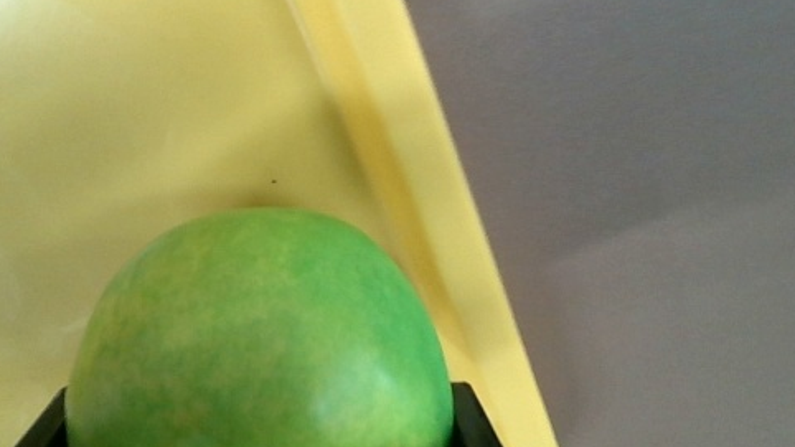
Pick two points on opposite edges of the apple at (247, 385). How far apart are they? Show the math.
Actual size ≈ 7.5 cm
Edge pixels: (68, 385), (449, 385)
Size in pixels = 449 − 68 = 381 px
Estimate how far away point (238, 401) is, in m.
0.109
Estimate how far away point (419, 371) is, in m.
0.123
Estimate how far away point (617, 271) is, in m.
0.207
